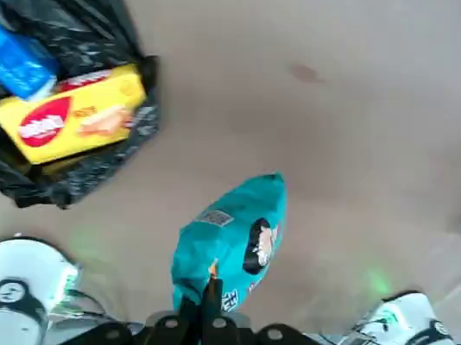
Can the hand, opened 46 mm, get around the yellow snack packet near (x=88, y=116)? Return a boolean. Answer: false
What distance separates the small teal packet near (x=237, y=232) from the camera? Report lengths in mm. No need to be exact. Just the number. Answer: 166
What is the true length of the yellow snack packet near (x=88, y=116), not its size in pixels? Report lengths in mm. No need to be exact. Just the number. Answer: 201
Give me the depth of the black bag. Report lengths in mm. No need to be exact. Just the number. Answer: 386
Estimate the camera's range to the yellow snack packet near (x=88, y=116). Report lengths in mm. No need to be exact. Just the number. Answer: 472
